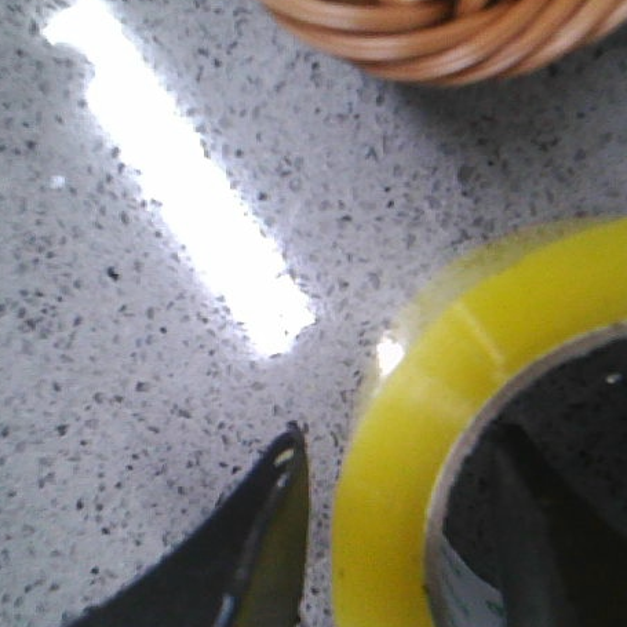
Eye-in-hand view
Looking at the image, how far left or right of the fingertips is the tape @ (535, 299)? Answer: right by 21 mm
